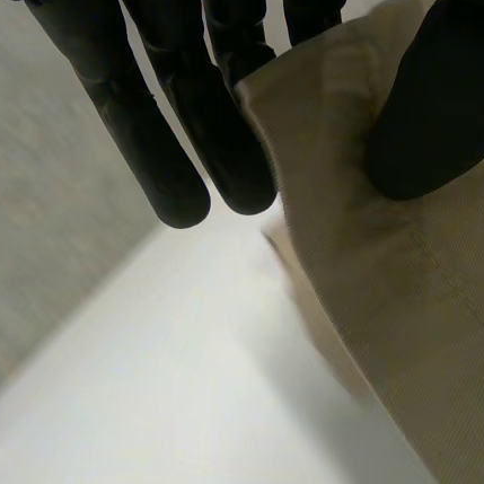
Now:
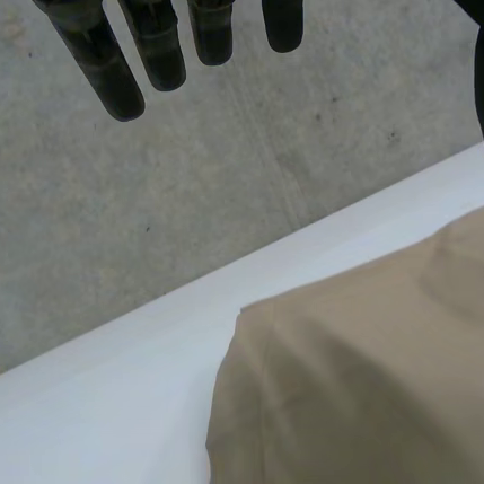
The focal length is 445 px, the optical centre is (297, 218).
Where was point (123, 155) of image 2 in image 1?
[178, 228]
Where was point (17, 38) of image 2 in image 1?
[44, 159]
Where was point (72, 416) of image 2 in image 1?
out of view
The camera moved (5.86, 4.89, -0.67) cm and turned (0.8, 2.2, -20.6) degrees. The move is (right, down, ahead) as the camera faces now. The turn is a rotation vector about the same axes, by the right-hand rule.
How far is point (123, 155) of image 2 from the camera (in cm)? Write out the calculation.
In image 1: (178, 228)
Lens distortion: small
Without the rotation = (178, 228) rotated by (-0.8, -2.2, 20.6) degrees = (163, 188)
Shift in x = 163 − 123 = 40 px
Pixels from centre = 163 − 297 = -134 px
Depth = (focal length × move right − pixels from centre × move ahead) ÷ shift = (445 × 5.86 − (-134) × (-0.67)) ÷ 40 = (2607.7 − 89.78) ÷ 40 = 2517.92 ÷ 40 = 62.9 cm
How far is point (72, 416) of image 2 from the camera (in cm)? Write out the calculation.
In image 1: out of view, so can't triangulate
Estimated depth ≈ 44.5 cm
